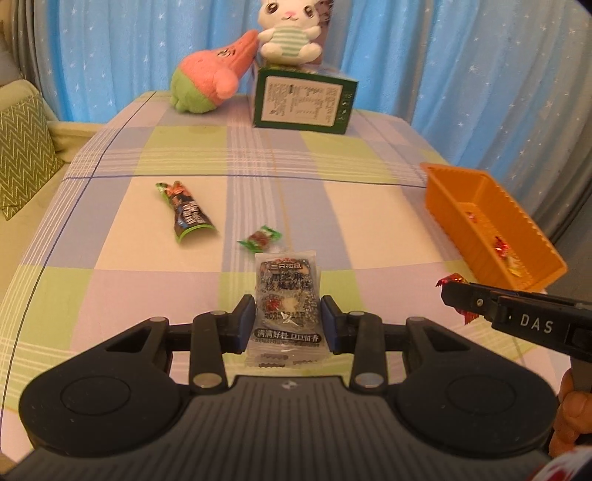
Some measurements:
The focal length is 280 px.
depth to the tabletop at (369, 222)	0.38 metres
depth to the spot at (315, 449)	0.04 metres
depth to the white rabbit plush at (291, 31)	0.43 metres
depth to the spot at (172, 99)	0.54 metres
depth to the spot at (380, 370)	0.06 metres
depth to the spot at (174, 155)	0.42 metres
